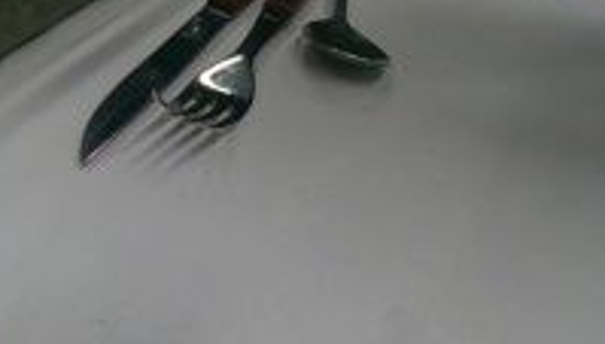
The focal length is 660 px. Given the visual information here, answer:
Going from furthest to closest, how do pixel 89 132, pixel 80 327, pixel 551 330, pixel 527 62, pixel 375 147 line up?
pixel 527 62, pixel 375 147, pixel 89 132, pixel 551 330, pixel 80 327

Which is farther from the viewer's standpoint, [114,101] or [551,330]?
[114,101]

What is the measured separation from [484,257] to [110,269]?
0.360 feet

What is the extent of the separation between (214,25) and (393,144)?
8.8 cm

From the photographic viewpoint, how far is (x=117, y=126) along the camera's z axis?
8.50 inches

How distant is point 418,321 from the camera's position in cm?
17.9

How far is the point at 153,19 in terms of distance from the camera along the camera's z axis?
0.272m

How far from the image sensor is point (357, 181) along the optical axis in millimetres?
218

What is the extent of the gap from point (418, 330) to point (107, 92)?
13.3cm

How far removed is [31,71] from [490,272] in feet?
0.554

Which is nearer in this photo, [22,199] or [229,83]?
[22,199]

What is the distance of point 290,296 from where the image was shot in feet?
0.581

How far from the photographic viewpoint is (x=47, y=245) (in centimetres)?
17.5

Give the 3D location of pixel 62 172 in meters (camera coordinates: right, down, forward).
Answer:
(-0.074, 0.000, 0.197)

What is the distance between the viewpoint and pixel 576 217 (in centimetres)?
22.3

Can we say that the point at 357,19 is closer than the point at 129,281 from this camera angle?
No

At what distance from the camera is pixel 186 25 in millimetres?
263

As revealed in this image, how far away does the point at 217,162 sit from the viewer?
21.3cm

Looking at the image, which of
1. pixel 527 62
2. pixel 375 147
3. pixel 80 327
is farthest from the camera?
pixel 527 62

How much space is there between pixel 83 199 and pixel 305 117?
0.086 m

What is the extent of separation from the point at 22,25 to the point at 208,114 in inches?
3.03

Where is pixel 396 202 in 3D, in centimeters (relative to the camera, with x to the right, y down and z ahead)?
(2.9, 1.0, 21.4)

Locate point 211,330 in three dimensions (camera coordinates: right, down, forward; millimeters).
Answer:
(-23, 40, 164)
